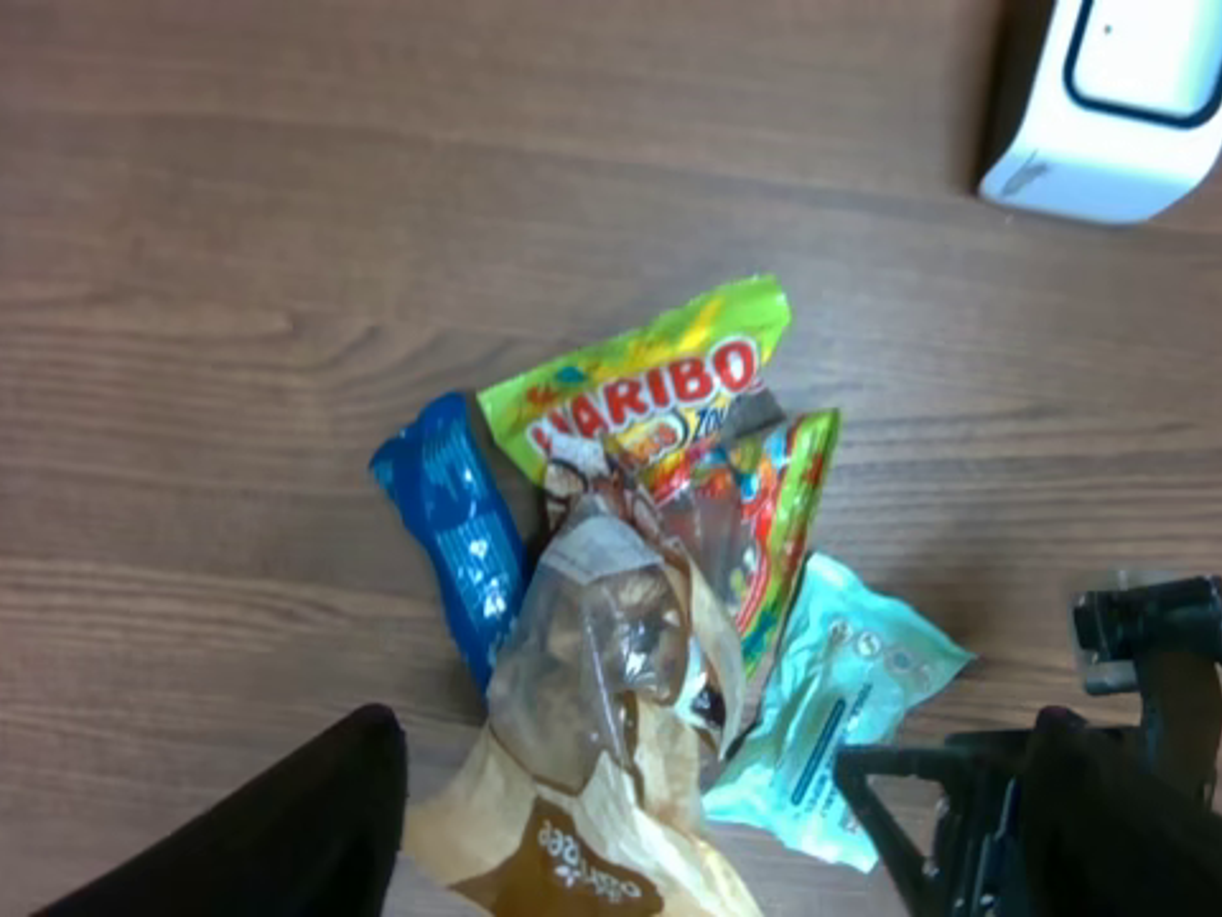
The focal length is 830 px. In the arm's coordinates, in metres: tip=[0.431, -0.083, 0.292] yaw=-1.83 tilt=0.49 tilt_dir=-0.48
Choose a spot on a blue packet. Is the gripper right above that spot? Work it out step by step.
Blue packet: pixel (431, 472)
Where the gripper would land: (632, 564)
Error right in the image: about -0.080 m
Error up in the image: about 0.033 m
Image right, in the arm's axes = (cos(yaw), sin(yaw)) = (cos(-1.83), sin(-1.83)) = (-0.256, -0.967)
Image up, in the arm's axes = (-sin(yaw), cos(yaw)) = (0.967, -0.256)
Move = error right * image right + error up * image up = -0.080 * (-0.256, -0.967) + 0.033 * (0.967, -0.256) = (0.052, 0.069) m
Goal = tip + move = (0.431, -0.083) + (0.052, 0.069) = (0.483, -0.014) m
Distance to move = sqrt(0.052^2 + 0.069^2) = 0.086 m
Lined up (within 0.02 m)? 0.086 >= 0.02, so no
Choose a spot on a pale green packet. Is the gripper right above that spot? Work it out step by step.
Pale green packet: pixel (866, 658)
Where the gripper would land: (632, 564)
Error right in the image: about 0.107 m
Error up in the image: about -0.047 m
Image right, in the arm's axes = (cos(yaw), sin(yaw)) = (cos(-1.83), sin(-1.83)) = (-0.256, -0.967)
Image up, in the arm's axes = (-sin(yaw), cos(yaw)) = (0.967, -0.256)
Move = error right * image right + error up * image up = 0.107 * (-0.256, -0.967) + (-0.047) * (0.967, -0.256) = (-0.073, -0.091) m
Goal = tip + move = (0.431, -0.083) + (-0.073, -0.091) = (0.358, -0.174) m
Distance to move = sqrt((-0.073)^2 + (-0.091)^2) = 0.117 m
Lined up (within 0.02 m)? 0.117 >= 0.02, so no
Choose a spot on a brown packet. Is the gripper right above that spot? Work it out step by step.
Brown packet: pixel (556, 831)
Where the gripper would land: (632, 564)
Error right in the image: about -0.027 m
Error up in the image: about -0.098 m
Image right, in the arm's axes = (cos(yaw), sin(yaw)) = (cos(-1.83), sin(-1.83)) = (-0.256, -0.967)
Image up, in the arm's axes = (-sin(yaw), cos(yaw)) = (0.967, -0.256)
Move = error right * image right + error up * image up = -0.027 * (-0.256, -0.967) + (-0.098) * (0.967, -0.256) = (-0.088, 0.051) m
Goal = tip + move = (0.431, -0.083) + (-0.088, 0.051) = (0.343, -0.032) m
Distance to move = sqrt((-0.088)^2 + 0.051^2) = 0.102 m
Lined up (within 0.02 m)? 0.102 >= 0.02, so no
